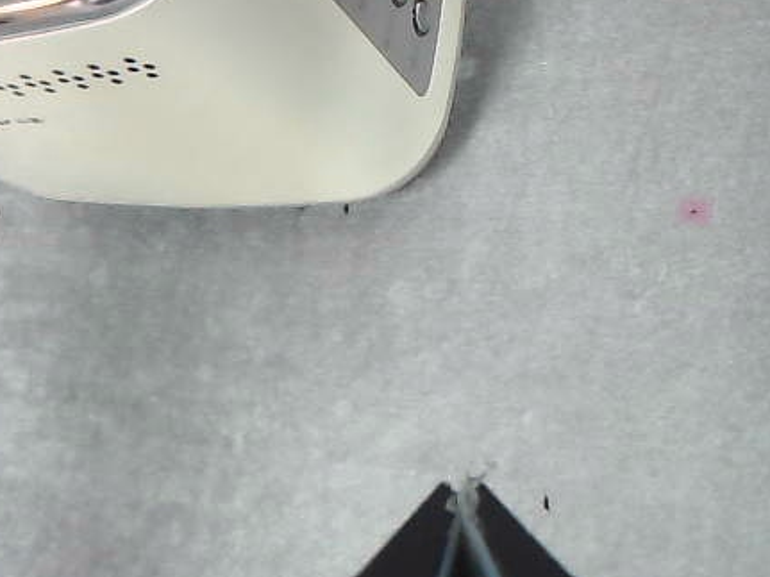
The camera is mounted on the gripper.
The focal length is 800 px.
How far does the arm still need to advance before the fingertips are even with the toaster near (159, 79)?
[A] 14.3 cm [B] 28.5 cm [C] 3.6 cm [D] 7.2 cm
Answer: [A]
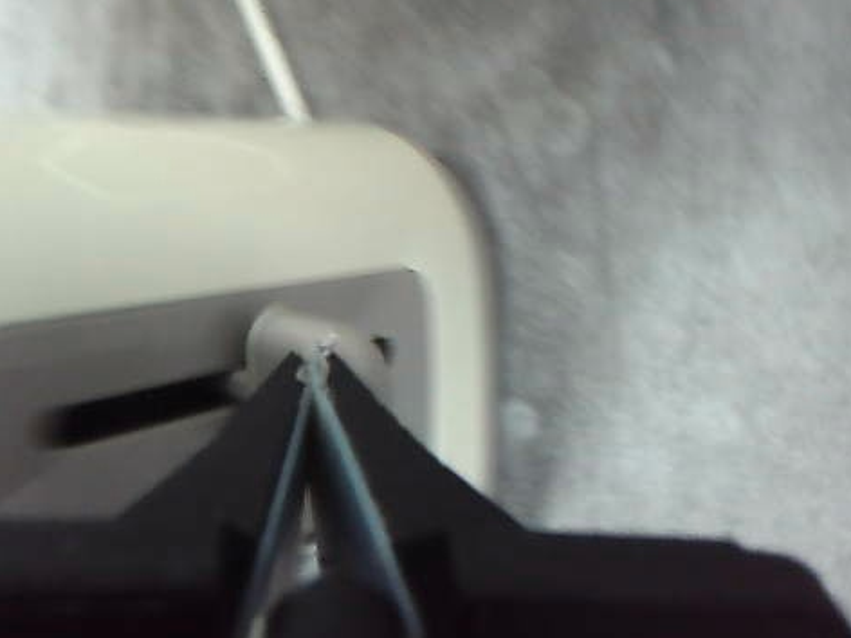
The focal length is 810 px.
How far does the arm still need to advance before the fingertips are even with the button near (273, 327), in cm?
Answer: 1.9 cm
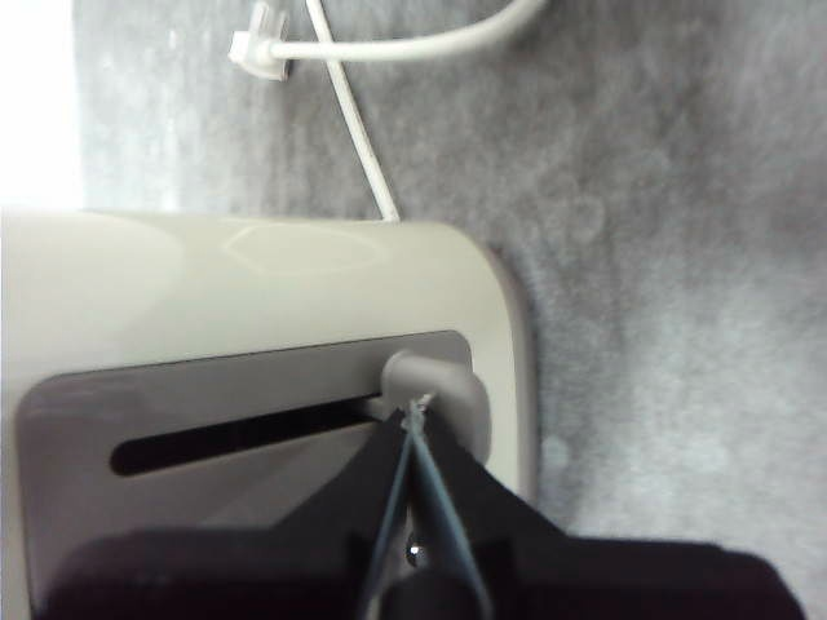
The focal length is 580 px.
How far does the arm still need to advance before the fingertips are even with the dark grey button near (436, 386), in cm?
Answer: 1.0 cm
